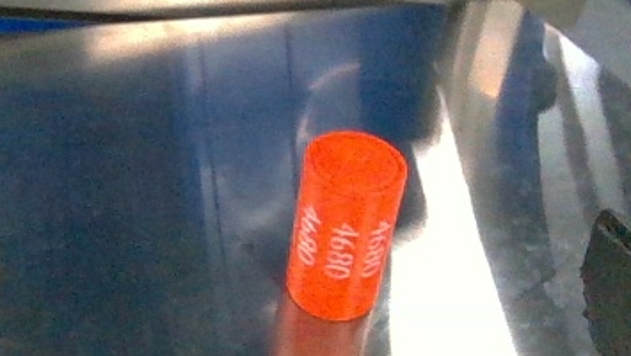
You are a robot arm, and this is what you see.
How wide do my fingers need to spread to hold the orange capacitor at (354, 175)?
roughly 46 mm
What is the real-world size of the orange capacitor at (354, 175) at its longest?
roughly 96 mm
